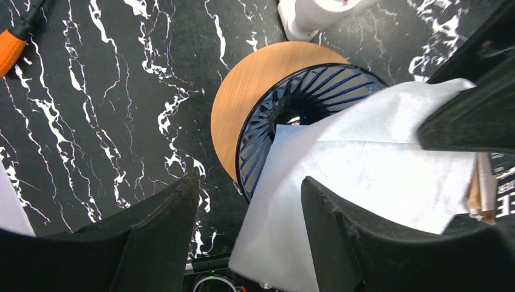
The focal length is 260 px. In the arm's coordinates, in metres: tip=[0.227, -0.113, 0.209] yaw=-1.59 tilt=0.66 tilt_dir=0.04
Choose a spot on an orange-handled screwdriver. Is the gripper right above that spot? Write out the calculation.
Orange-handled screwdriver: pixel (13, 36)
Where the gripper would land: (257, 129)
Offset right in the picture ≈ -0.291 m
Offset up in the picture ≈ 0.111 m
Picture right, in the arm's axes = (cos(yaw), sin(yaw)) = (cos(-1.59), sin(-1.59)) = (-0.019, -1.000)
Picture up, in the arm's axes = (-sin(yaw), cos(yaw)) = (1.000, -0.019)
Move = offset right × picture right + offset up × picture up = -0.291 × (-0.019, -1.000) + 0.111 × (1.000, -0.019) = (0.117, 0.289) m
Goal = tip + move = (0.227, -0.113) + (0.117, 0.289) = (0.344, 0.176) m
Length of the move = √(0.117² + 0.289²) = 0.312 m
Lined up (within 0.02 m)? 0.312 ≥ 0.02, so no
